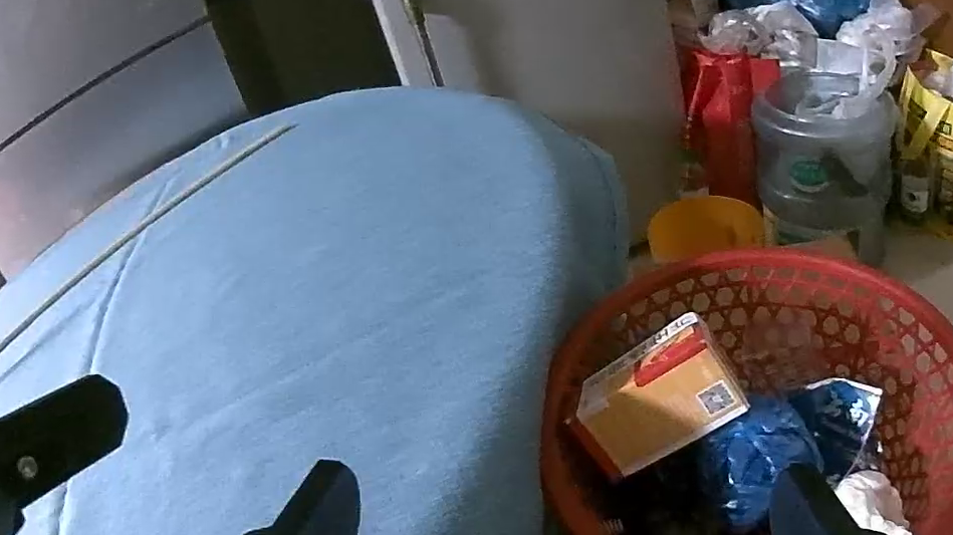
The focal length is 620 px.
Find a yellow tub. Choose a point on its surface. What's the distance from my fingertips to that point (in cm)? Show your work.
Where the fingertips would meet: pixel (562, 464), depth ≈ 12.9 cm
Yellow tub: pixel (705, 228), depth ≈ 103.2 cm
Ahead = object depth - fingertip depth = 103.2 - 12.9 = 90.3 cm
Right of the fingertips ≈ 25.2 cm
Down from the fingertips ≈ -14.8 cm
Distance = √(ahead² + right² + down²) = √(90.3² + 25.2² + (-14.8)²) = 94.9 cm
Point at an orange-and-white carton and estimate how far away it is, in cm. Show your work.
Position in the image: (660, 409)
Edge pixels: (587, 445), (726, 355)
Size in pixels = √((726 - 587)² + (445 - 355)²) = 166 px
Real size ≈ 8.4 cm
Distance from the camera = focal length · real size / size in pixels = 620 · 8.4 / 166 = 31.4 cm
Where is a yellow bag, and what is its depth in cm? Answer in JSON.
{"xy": [951, 153], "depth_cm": 100.0}
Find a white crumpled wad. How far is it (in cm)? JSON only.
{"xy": [876, 504], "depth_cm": 27.3}
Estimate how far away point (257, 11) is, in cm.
131.2
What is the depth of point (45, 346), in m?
0.44
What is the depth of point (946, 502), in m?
0.24
